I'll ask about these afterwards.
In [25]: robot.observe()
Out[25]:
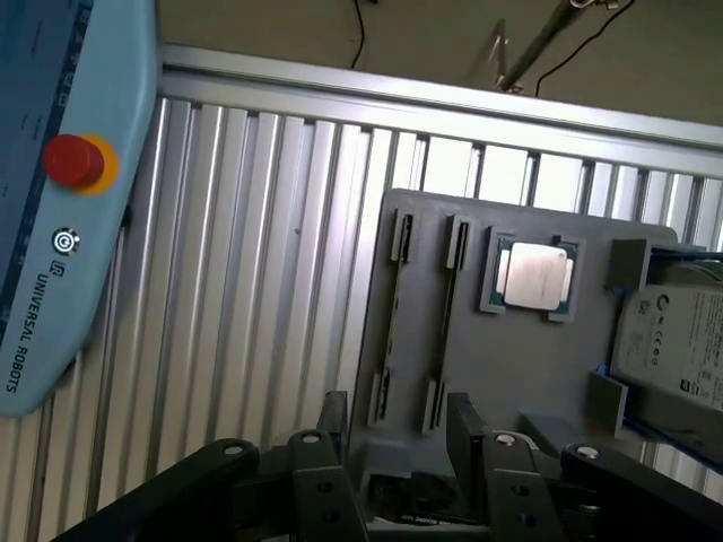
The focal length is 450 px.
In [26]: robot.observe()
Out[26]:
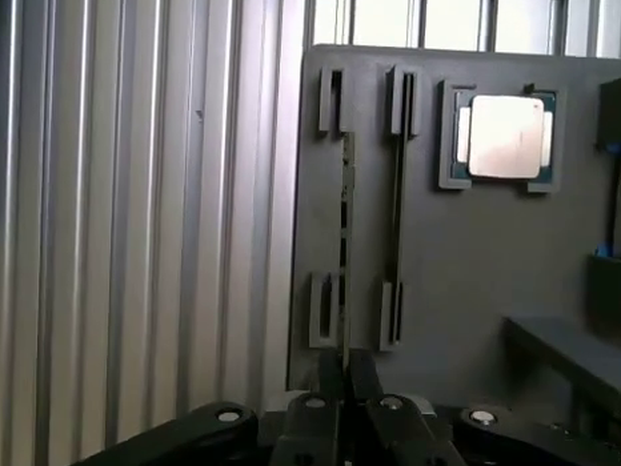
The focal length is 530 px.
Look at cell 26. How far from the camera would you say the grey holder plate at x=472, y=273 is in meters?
0.290
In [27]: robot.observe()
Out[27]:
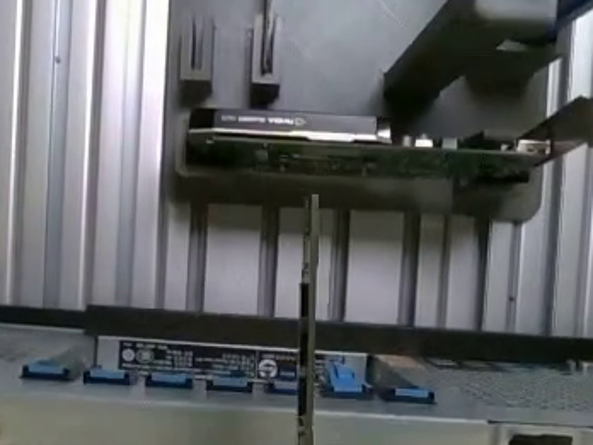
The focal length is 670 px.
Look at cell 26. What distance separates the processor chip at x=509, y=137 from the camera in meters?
0.272
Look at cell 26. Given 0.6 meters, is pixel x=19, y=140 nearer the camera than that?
Yes.
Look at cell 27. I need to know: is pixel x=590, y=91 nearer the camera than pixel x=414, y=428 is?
No.
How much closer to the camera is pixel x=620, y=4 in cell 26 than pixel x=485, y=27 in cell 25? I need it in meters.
0.837
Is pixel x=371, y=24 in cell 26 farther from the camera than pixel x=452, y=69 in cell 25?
No.
